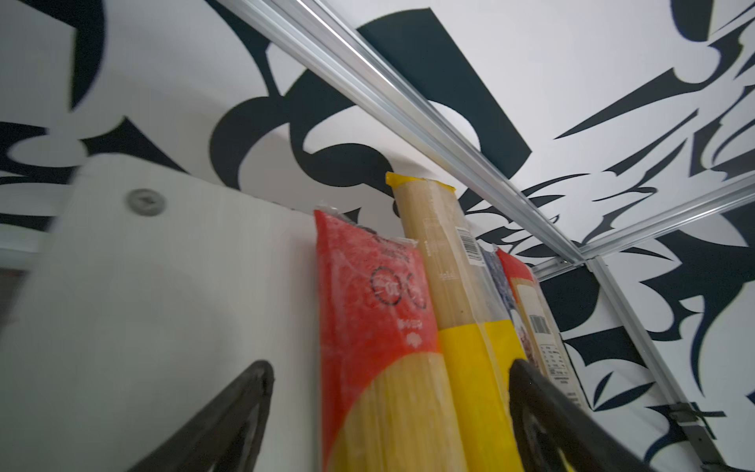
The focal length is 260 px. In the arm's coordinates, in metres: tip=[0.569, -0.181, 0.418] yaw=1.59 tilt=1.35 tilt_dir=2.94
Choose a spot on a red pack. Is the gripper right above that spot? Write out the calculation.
Red pack: at (368, 307)
Where the gripper would land: (338, 393)
Gap right in the picture ≈ 0.003 m
Gap up in the picture ≈ 0.032 m
Picture right, in the arm's axes = (cos(yaw), sin(yaw)) = (cos(1.59), sin(1.59)) = (-0.019, 1.000)
Picture up, in the arm's axes = (-sin(yaw), cos(yaw)) = (-1.000, -0.019)
Move = gap right × picture right + gap up × picture up = 0.003 × (-0.019, 1.000) + 0.032 × (-1.000, -0.019) = (-0.032, 0.002) m
New position = tip + move = (0.569, -0.181) + (-0.032, 0.002) = (0.537, -0.179) m
Length of the move = √((-0.032)² + 0.002²) = 0.032 m
Lined up (within 0.02 m)? 0.032 ≥ 0.02, so no
